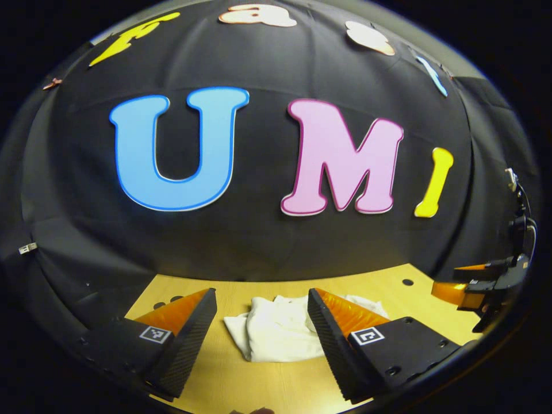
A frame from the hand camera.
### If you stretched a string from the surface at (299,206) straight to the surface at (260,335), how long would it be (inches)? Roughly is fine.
15 inches.

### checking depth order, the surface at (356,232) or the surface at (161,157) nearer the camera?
The surface at (161,157).

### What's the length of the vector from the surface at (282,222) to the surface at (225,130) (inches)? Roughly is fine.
11 inches.

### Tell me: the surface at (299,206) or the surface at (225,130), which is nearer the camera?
The surface at (225,130).

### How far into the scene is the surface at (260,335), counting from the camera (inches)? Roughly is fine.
14 inches.

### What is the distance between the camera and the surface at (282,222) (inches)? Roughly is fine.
18 inches.

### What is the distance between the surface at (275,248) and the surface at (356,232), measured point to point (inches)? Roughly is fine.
10 inches.

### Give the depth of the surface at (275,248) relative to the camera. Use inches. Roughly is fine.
20 inches.

